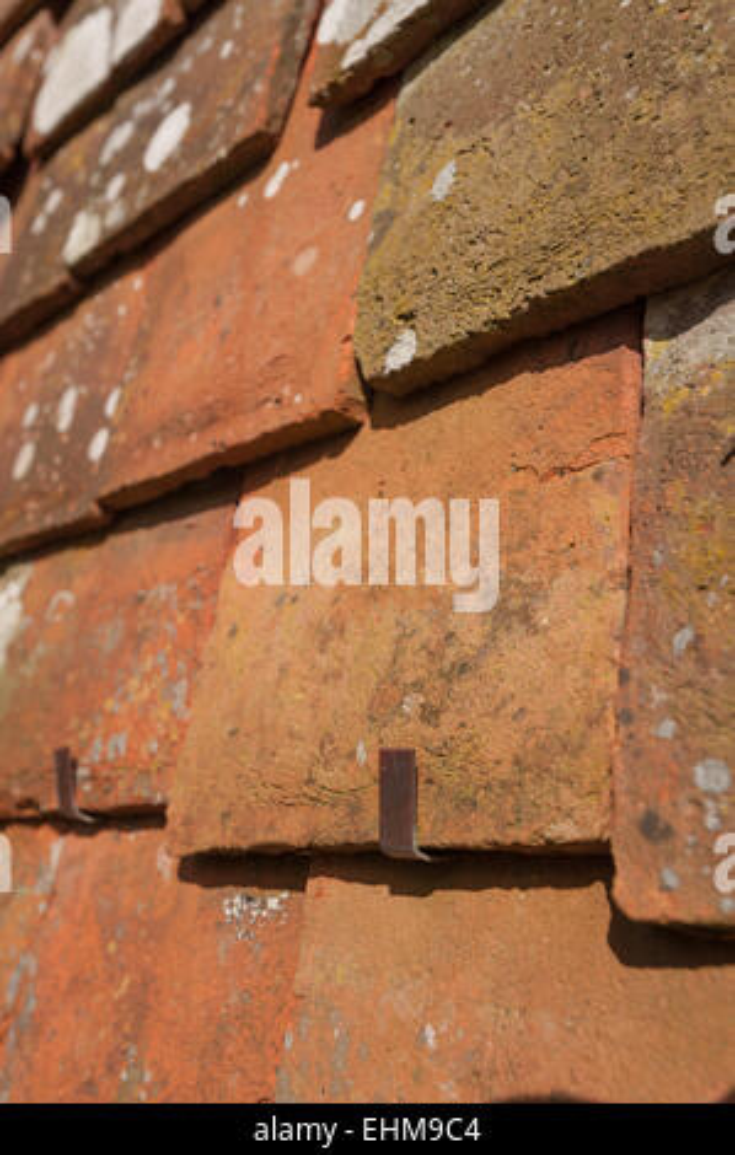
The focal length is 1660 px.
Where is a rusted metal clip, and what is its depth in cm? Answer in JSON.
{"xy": [399, 804], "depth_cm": 41.1}
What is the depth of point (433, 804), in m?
0.406
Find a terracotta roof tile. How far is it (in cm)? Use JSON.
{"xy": [424, 649], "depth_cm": 43.0}
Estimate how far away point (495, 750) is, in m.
0.399
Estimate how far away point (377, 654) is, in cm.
44.4
